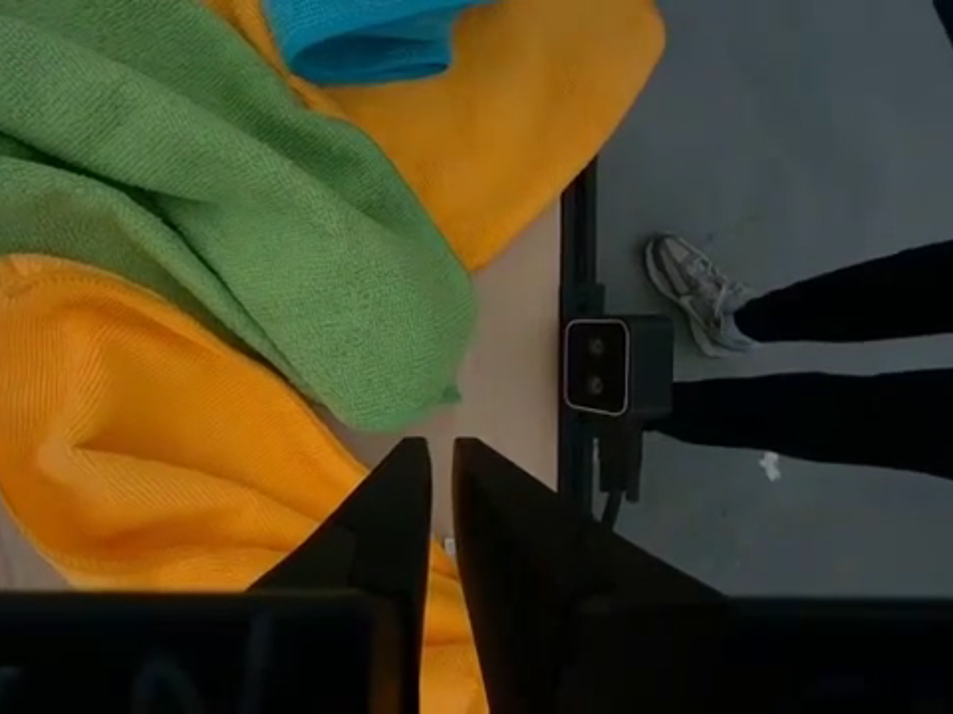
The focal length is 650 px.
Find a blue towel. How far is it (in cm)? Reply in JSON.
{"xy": [350, 40], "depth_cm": 26.0}
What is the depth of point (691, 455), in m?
1.367
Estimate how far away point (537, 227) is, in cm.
31.9
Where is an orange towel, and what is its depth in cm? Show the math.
Location: (169, 467)
Endpoints: (25, 532), (210, 333)
Apparent span = √((210 - 25)² + (532 - 333)²) = 272 px
True span ≈ 9.9 cm
Depth = focal length × true span / apparent span = 650 × 9.9 / 272 = 23.7 cm
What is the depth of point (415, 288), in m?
0.245
